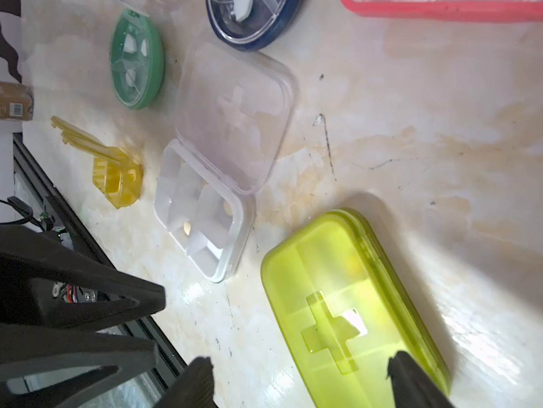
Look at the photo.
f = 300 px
To reach the lime pillbox at (x=346, y=315), the yellow open case at (x=116, y=176) would have to move horizontally in the image, toward the right.
In distance from the camera, the yellow open case at (x=116, y=176) compared with the lime pillbox at (x=346, y=315) is farther.
Along the image's vertical axis, the yellow open case at (x=116, y=176) is displaced from the lime pillbox at (x=346, y=315) in this direction: up.
